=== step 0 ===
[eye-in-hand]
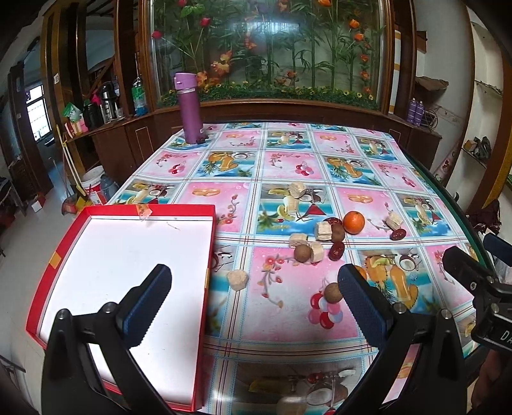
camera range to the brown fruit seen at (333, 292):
19 cm
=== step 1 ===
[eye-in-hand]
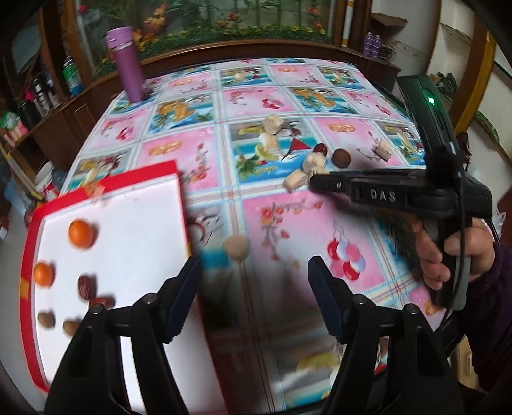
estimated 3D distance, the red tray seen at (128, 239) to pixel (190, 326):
11 cm
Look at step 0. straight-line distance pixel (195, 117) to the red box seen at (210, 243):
42 cm
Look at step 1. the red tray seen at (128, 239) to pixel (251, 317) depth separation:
3 cm
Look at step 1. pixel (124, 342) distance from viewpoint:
12 cm
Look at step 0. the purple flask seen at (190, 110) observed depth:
48 cm
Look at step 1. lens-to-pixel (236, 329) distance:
14 cm
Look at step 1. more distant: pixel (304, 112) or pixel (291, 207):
pixel (304, 112)
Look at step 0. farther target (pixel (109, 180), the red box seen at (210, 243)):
pixel (109, 180)
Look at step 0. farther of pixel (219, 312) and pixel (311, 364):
pixel (219, 312)
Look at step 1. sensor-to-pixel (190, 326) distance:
13 cm
